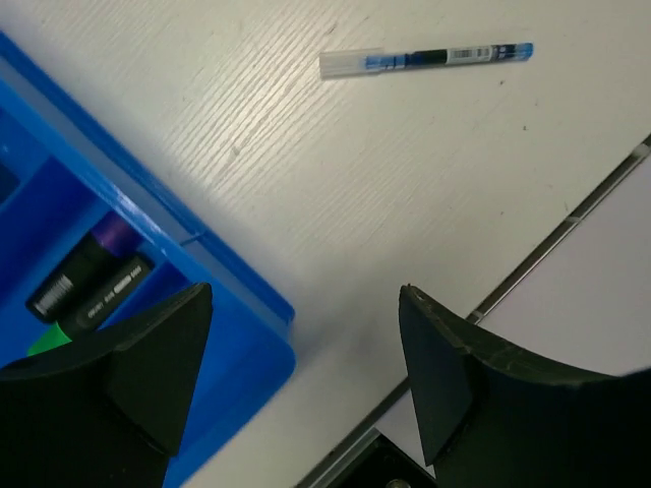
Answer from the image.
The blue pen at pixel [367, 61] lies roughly 182 millimetres from the fingertips.
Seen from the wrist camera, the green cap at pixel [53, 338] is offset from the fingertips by 174 millimetres left.
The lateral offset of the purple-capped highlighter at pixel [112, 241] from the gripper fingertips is 130 millimetres left.
